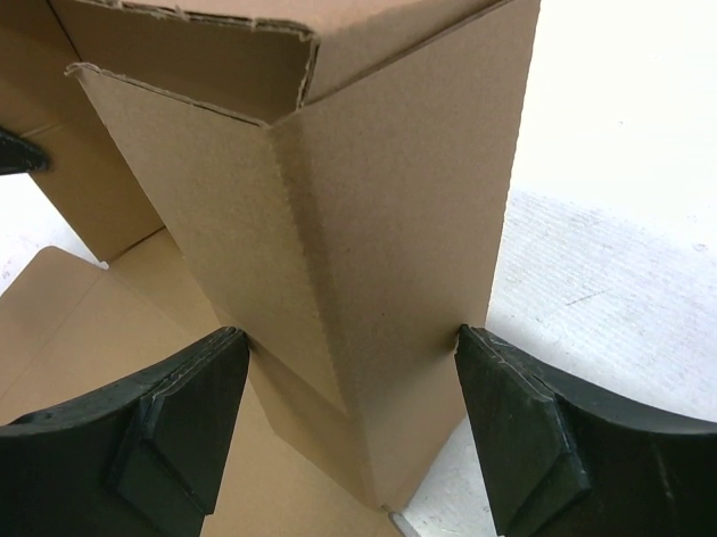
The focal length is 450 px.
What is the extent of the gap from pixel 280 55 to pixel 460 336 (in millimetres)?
112

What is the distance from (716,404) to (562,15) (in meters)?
0.27

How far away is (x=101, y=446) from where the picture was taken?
0.217 ft

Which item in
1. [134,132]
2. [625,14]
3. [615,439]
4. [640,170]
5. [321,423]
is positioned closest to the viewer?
[615,439]

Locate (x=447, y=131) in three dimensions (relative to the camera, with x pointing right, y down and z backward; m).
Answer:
(0.018, -0.028, -0.091)

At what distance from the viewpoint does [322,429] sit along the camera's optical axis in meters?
0.15

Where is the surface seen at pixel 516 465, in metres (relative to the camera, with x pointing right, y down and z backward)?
(0.035, 0.044, -0.100)

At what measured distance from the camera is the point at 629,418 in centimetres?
7.5

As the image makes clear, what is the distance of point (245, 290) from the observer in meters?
0.12

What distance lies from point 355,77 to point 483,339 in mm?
91

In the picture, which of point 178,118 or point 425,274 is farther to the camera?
point 425,274

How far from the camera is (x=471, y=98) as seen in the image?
0.302 ft

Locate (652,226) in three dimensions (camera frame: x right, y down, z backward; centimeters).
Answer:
(14.8, -2.1, -22.5)

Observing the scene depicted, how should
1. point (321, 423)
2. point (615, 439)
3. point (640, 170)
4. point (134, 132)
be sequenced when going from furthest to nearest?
point (640, 170) → point (321, 423) → point (134, 132) → point (615, 439)

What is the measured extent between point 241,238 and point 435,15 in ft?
0.18

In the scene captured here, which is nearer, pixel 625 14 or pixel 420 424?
pixel 420 424

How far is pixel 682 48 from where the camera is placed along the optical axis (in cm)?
26.6

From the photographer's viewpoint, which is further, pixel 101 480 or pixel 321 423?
pixel 321 423

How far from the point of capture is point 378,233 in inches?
3.57

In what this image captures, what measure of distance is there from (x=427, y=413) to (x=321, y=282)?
10.1 centimetres

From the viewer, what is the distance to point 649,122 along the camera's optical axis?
0.25 m

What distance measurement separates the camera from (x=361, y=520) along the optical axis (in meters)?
0.20

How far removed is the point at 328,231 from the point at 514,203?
20.2 cm
